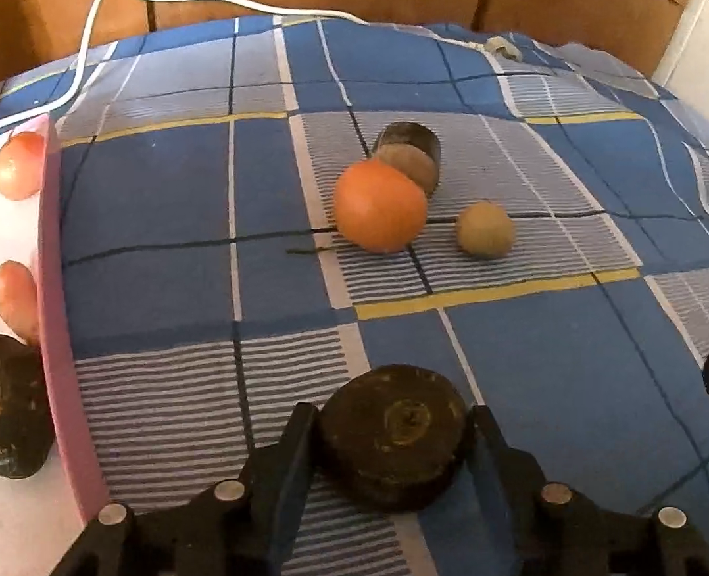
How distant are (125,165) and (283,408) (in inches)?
6.57

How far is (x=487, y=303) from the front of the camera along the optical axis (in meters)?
0.162

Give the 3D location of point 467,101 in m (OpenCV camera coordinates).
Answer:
(0.084, -0.145, 0.279)

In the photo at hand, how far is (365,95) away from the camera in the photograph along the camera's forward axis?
0.262 m

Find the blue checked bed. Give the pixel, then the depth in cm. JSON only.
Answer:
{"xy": [559, 348], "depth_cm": 15.0}

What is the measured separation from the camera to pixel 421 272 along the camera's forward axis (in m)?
0.169

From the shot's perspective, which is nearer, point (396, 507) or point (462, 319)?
point (396, 507)

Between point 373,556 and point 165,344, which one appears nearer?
point 373,556

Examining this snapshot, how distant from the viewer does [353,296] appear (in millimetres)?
158

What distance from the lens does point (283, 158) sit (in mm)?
210

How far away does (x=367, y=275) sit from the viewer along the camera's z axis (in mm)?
165

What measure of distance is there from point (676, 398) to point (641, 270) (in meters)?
0.081

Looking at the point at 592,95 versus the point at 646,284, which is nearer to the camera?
the point at 646,284

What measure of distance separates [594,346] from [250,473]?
14.7 centimetres

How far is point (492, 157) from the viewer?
23.4cm

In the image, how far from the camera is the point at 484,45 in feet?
1.088

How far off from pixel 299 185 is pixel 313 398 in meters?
0.111

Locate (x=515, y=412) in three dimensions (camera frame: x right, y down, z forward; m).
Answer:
(0.057, 0.044, 0.131)

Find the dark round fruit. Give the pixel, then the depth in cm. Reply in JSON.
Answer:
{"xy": [395, 434], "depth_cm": 9.9}
